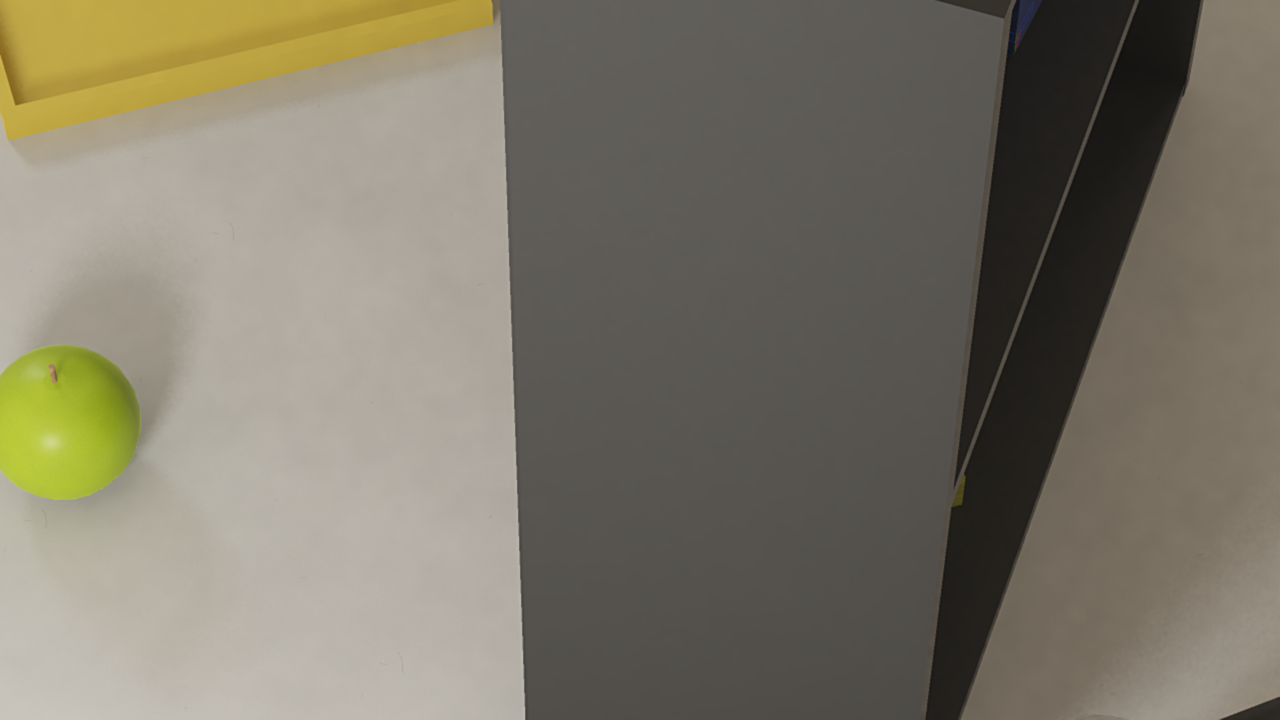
Work out how far the spot at pixel x=113, y=455 is from the camera's viewpoint.
1: 1.13 meters
2: 1.67 meters

2

Compared to the spot at pixel x=637, y=99, how much farther from the lens is the spot at pixel x=381, y=256?
1: 1.02 meters
2: 0.27 meters
3: 1.97 meters
4: 0.53 meters

4

Work out how far the spot at pixel x=122, y=81 is from the camera's viewpoint.
1: 1.27 meters
2: 3.69 meters
3: 1.81 meters
4: 2.59 meters

3

